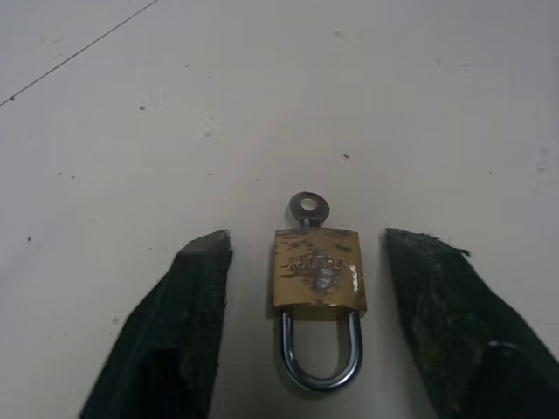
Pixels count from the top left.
Any idea how wide the brass padlock seen at (317, 261) is?
2.2 cm
How far away does the brass padlock seen at (317, 261) sit from the point where this was shot?
8.9 cm
Give me the longest visible dimension of the brass padlock seen at (317, 261).
5.3 cm
